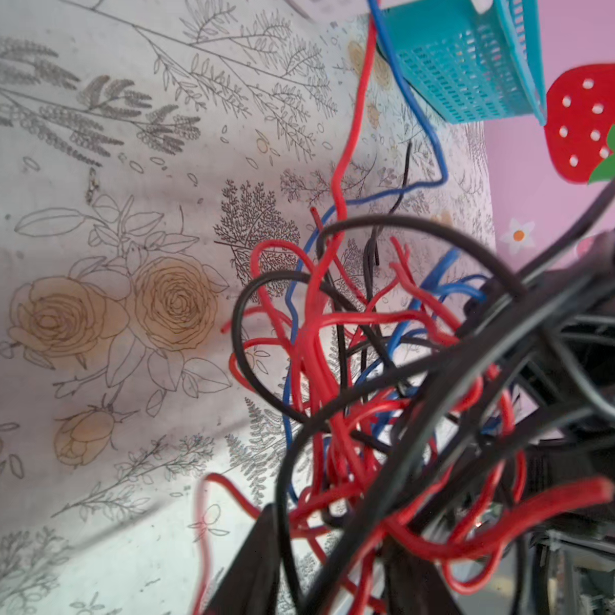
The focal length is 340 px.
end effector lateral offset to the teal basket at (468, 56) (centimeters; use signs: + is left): -12
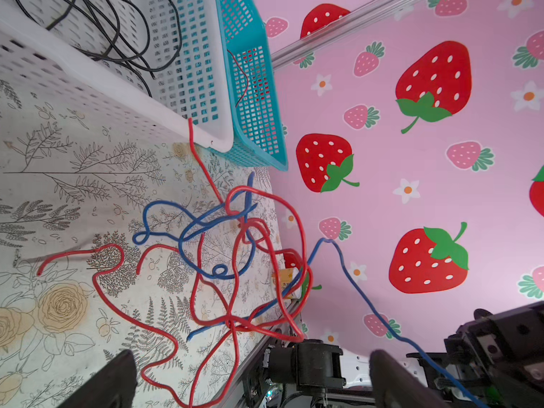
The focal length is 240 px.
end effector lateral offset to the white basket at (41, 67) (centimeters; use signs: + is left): 14
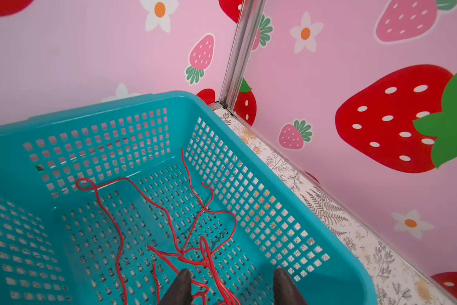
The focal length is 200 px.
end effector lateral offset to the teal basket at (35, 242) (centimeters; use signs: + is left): 19
